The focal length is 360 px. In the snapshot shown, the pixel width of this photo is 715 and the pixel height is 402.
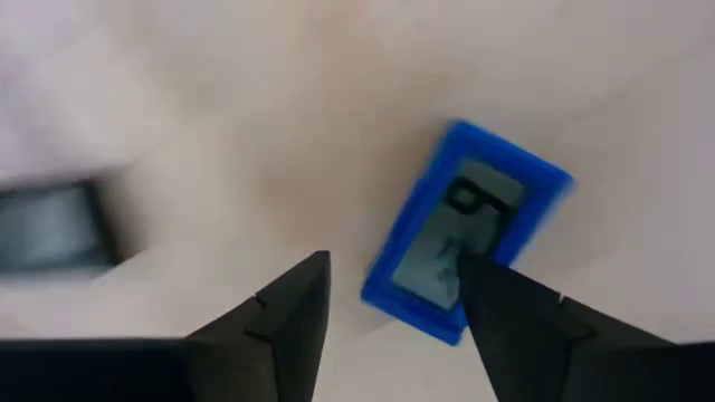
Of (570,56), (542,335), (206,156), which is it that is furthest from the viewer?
(206,156)

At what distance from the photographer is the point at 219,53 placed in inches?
4.68

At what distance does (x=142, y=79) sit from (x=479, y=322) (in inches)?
5.22

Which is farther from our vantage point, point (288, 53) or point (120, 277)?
point (120, 277)

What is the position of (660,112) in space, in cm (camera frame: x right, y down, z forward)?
(9.3, -2.8, 10.9)

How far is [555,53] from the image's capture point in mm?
108

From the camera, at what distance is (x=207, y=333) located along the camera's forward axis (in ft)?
0.193

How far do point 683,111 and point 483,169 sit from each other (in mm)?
62

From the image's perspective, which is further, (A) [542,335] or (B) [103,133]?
(B) [103,133]

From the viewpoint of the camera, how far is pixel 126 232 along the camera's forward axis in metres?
0.142

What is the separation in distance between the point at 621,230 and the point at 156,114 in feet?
0.541

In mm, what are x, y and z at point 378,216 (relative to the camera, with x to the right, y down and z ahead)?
(7, 5, 128)

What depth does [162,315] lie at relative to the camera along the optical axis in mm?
151

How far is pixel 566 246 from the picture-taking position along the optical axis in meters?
0.124

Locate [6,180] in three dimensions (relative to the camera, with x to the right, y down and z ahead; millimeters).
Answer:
(-138, -9, 141)

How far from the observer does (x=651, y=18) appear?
0.338 feet

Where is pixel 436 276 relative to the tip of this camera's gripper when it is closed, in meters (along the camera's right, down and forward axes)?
(0.016, 0.006, 0.014)

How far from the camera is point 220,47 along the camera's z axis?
118 millimetres

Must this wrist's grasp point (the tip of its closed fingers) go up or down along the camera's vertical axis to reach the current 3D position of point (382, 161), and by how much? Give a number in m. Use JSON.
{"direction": "up", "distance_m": 0.033}

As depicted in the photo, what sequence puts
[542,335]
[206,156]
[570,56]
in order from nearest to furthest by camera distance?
[542,335] → [570,56] → [206,156]

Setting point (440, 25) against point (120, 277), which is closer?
point (440, 25)

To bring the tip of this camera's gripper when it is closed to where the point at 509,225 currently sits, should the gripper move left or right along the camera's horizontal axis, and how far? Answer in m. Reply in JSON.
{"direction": "right", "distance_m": 0.038}

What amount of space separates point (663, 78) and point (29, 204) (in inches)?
8.57

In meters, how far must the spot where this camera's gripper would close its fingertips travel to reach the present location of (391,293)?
0.019

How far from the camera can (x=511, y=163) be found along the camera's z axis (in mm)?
109

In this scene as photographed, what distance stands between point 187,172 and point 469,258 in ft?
0.336

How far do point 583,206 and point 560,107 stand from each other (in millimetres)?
34
